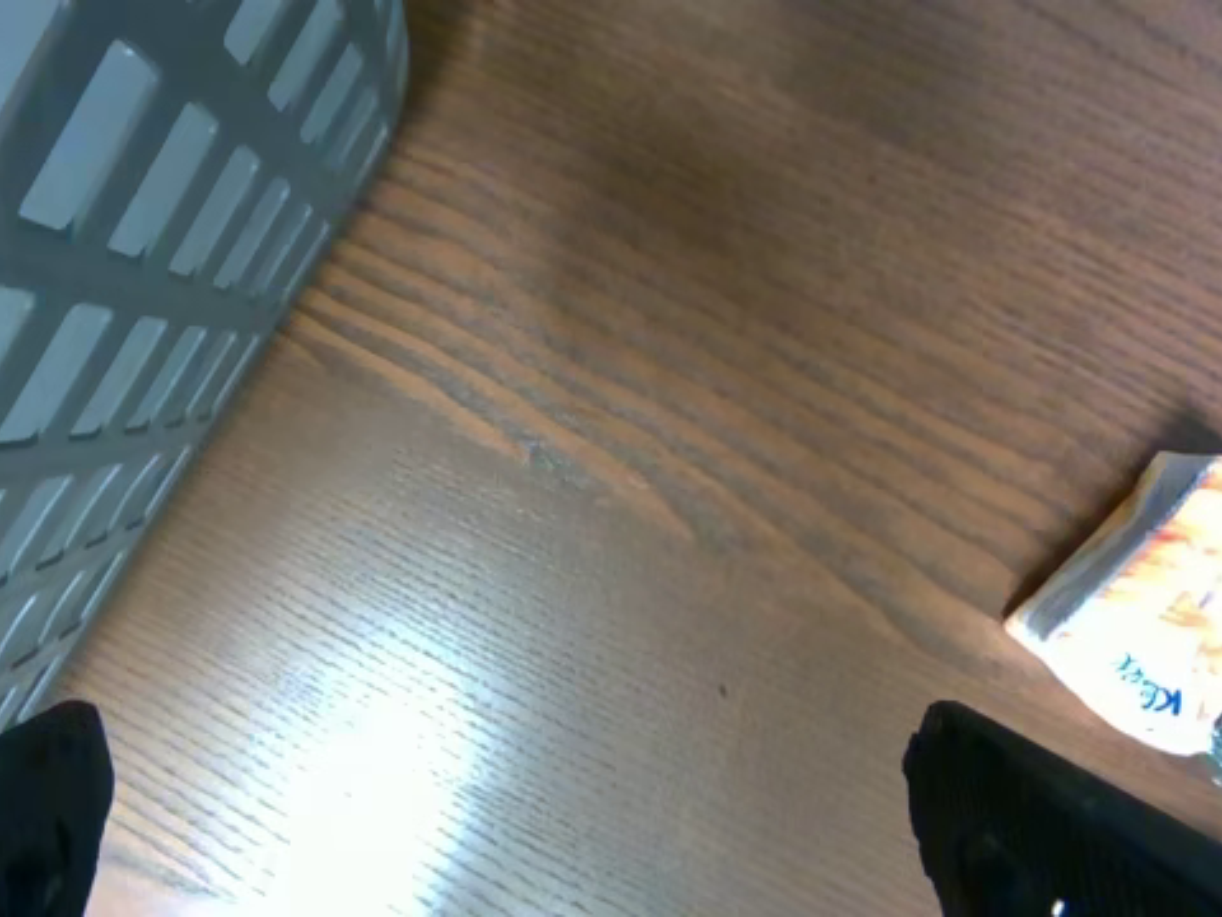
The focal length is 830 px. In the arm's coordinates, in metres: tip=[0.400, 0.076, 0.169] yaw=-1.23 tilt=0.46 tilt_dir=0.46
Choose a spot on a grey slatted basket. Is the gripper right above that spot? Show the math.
Grey slatted basket: pixel (21, 189)
Where the gripper would land: (530, 560)
Offset right in the image ≈ -0.069 m
Offset up in the image ≈ 0.070 m
Image right, in the arm's axes = (cos(yaw), sin(yaw)) = (cos(-1.23), sin(-1.23)) = (0.334, -0.942)
Image up, in the arm's axes = (-sin(yaw), cos(yaw)) = (0.942, 0.334)
Move = offset right × image right + offset up × image up = -0.069 × (0.334, -0.942) + 0.070 × (0.942, 0.334) = (0.043, 0.088) m
Goal = tip + move = (0.400, 0.076) + (0.043, 0.088) = (0.443, 0.164) m
Length of the move = √(0.043² + 0.088²) = 0.098 m
Lined up (within 0.02 m)? 0.098 ≥ 0.02, so no
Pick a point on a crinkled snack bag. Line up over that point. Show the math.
Crinkled snack bag: pixel (1174, 599)
Where the gripper would land: (530, 560)
Offset right in the image ≈ 0.183 m
Offset up in the image ≈ -0.004 m
Image right, in the arm's axes = (cos(yaw), sin(yaw)) = (cos(-1.23), sin(-1.23)) = (0.334, -0.942)
Image up, in the arm's axes = (-sin(yaw), cos(yaw)) = (0.942, 0.334)
Move = offset right × image right + offset up × image up = 0.183 × (0.334, -0.942) + (-0.004) × (0.942, 0.334) = (0.057, -0.174) m
Goal = tip + move = (0.400, 0.076) + (0.057, -0.174) = (0.457, -0.098) m
Length of the move = √(0.057² + (-0.174)²) = 0.183 m
Lined up before the move (within 0.02 m)? 0.183 ≥ 0.02, so no
